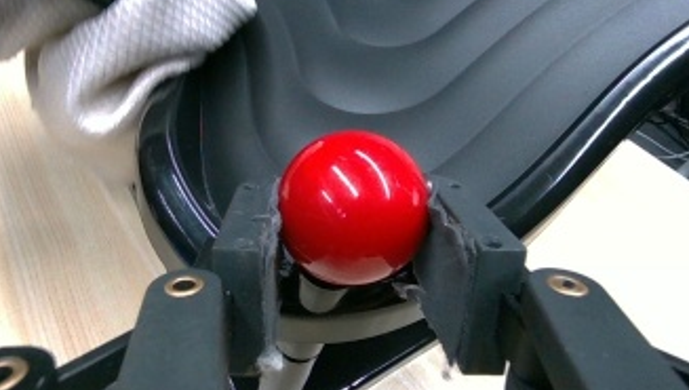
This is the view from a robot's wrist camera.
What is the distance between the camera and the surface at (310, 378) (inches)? 8.0 in
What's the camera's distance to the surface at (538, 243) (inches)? 12.1 in
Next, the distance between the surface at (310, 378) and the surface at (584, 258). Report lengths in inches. 8.0 in
